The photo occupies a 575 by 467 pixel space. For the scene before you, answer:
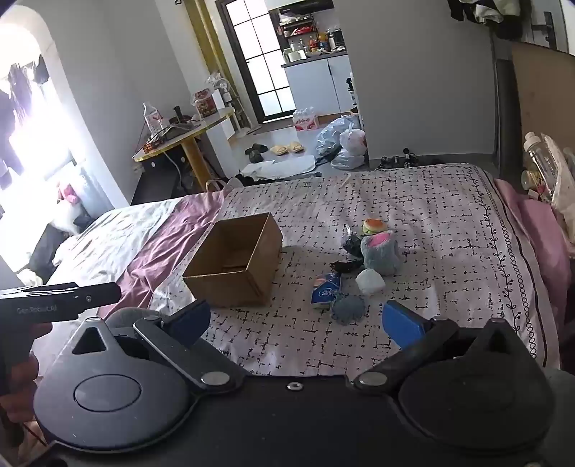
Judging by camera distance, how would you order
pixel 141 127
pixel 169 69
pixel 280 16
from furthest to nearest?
pixel 280 16 > pixel 141 127 > pixel 169 69

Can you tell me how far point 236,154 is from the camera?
8.823 feet

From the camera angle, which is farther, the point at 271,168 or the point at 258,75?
the point at 258,75

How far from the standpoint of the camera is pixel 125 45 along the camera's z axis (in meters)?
1.335

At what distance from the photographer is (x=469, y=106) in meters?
1.260

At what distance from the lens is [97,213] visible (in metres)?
2.039

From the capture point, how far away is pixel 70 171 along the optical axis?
1.865m

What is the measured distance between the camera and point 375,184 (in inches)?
29.33

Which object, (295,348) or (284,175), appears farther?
(284,175)

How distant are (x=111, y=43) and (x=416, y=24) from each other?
2.073 m

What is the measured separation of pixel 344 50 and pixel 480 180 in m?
2.367

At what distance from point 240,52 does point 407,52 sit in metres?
2.476

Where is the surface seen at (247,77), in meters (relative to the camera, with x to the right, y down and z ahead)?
(-0.620, -2.071, 3.017)

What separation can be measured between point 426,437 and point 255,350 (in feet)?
1.464

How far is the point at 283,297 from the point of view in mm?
519

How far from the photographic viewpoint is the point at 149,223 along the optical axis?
1.028 meters

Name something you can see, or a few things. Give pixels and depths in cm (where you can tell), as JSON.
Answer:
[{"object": "grey knitted ball", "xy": [348, 309], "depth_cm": 43.4}, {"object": "blue tissue pack", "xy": [326, 290], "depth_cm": 47.5}, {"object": "burger-shaped toy", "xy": [375, 226]}, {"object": "dark bag", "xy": [350, 246], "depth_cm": 54.3}]

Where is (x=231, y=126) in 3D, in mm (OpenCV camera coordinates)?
(-818, -1409, 3174)
